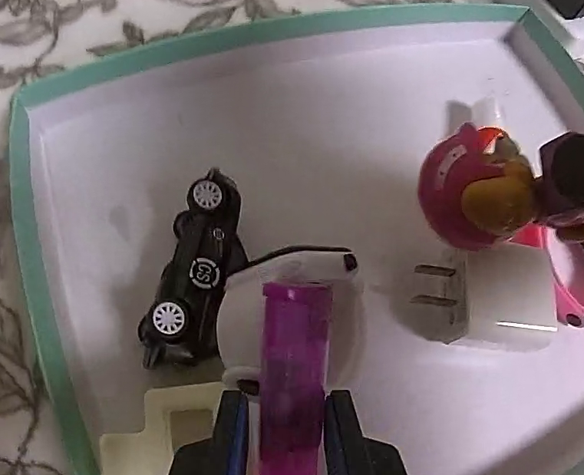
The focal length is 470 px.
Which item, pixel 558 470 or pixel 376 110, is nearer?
pixel 558 470

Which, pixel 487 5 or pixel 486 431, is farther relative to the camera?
pixel 487 5

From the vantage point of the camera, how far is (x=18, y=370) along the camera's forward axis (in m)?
0.16

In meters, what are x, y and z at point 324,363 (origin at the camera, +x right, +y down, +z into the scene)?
(0.009, 0.034, 0.124)

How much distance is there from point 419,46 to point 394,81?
0.123 ft

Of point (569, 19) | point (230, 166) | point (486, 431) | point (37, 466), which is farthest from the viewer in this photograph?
point (569, 19)

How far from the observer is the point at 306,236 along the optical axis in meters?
0.19

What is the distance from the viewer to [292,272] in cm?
14.2

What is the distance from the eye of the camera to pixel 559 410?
0.18 meters

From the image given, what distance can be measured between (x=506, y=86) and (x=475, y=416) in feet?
0.62

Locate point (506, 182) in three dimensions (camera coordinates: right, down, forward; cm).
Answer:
(6.4, -1.8, 13.1)

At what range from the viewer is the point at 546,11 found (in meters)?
0.26

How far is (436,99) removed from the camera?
0.24 m

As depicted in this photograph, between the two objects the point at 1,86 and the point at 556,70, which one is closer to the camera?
the point at 1,86

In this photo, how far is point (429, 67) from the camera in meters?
0.24

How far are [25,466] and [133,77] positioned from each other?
0.17 m

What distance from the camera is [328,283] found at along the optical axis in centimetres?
14.3

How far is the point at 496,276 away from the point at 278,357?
94 millimetres

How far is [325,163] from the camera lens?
210 millimetres

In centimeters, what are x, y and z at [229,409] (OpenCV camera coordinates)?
(-1.4, 4.0, 10.3)

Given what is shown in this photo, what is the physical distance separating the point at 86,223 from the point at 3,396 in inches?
3.12

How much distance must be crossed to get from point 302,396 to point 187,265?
5.8 cm

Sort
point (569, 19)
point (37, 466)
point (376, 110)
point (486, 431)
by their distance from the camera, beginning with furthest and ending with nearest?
point (569, 19), point (376, 110), point (486, 431), point (37, 466)
